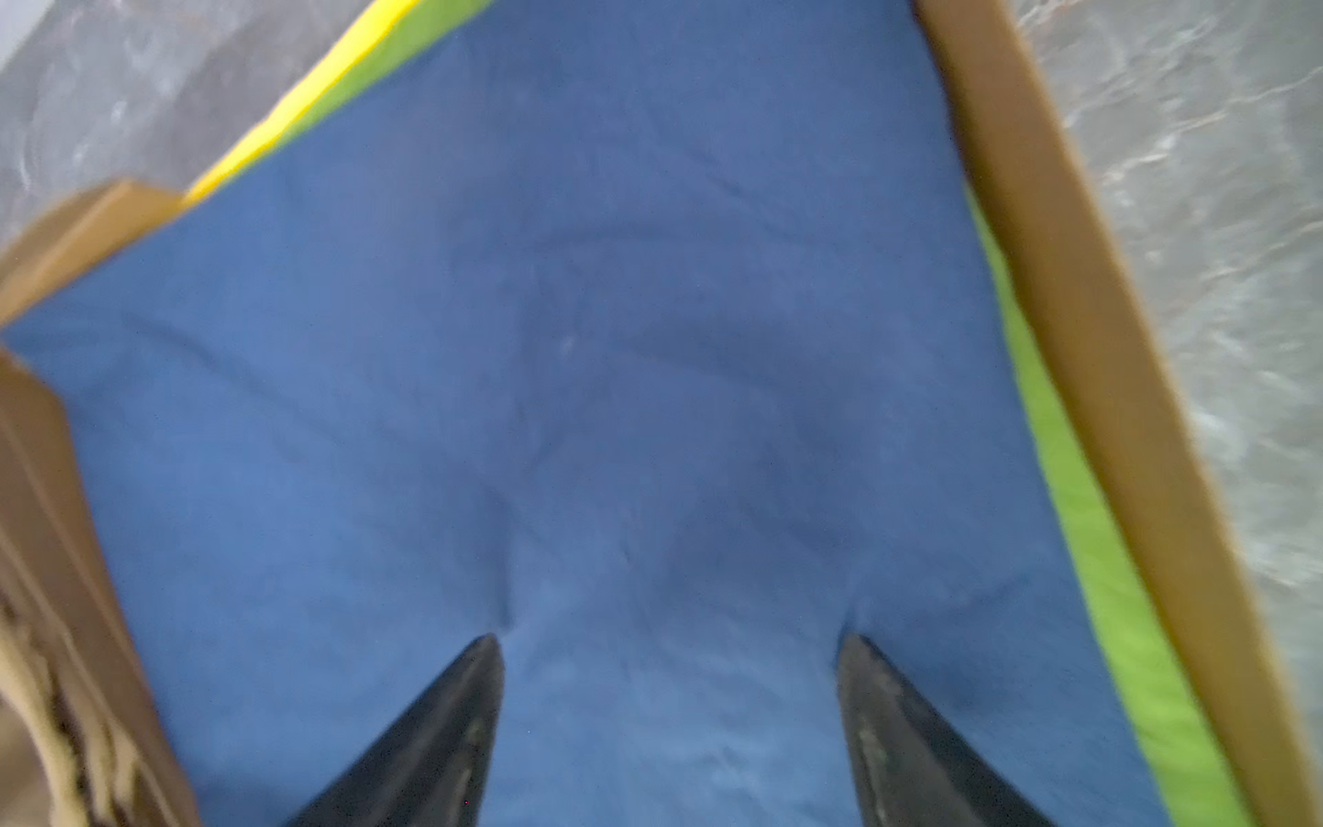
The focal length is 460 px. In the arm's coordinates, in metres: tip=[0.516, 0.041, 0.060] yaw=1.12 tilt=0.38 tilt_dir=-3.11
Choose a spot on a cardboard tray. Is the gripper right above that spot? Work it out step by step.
Cardboard tray: at (1178, 535)
Where the gripper would land: (664, 659)
Gap right in the picture: about 0.082 m
Gap up in the picture: about 0.032 m
Picture right, in the arm's axes = (cos(yaw), sin(yaw)) = (cos(1.12), sin(1.12)) = (0.436, 0.900)
Picture up, in the arm's axes = (-sin(yaw), cos(yaw)) = (-0.900, 0.436)
Move = gap right * picture right + gap up * picture up = 0.082 * (0.436, 0.900) + 0.032 * (-0.900, 0.436) = (0.007, 0.088) m
Goal = tip + move = (0.516, 0.041) + (0.007, 0.088) = (0.523, 0.129) m
Length of the move = sqrt(0.007^2 + 0.088^2) = 0.088 m
Lined up (within 0.02 m)? 0.088 >= 0.02, so no
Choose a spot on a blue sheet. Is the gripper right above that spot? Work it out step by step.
Blue sheet: at (562, 369)
Where the gripper would land: (664, 659)
Gap right in the picture: about -0.019 m
Gap up in the picture: about 0.056 m
Picture right, in the arm's axes = (cos(yaw), sin(yaw)) = (cos(1.12), sin(1.12)) = (0.436, 0.900)
Picture up, in the arm's axes = (-sin(yaw), cos(yaw)) = (-0.900, 0.436)
Move = gap right * picture right + gap up * picture up = -0.019 * (0.436, 0.900) + 0.056 * (-0.900, 0.436) = (-0.059, 0.007) m
Goal = tip + move = (0.516, 0.041) + (-0.059, 0.007) = (0.457, 0.048) m
Length of the move = sqrt((-0.059)^2 + 0.007^2) = 0.059 m
Lined up (within 0.02 m)? 0.059 >= 0.02, so no
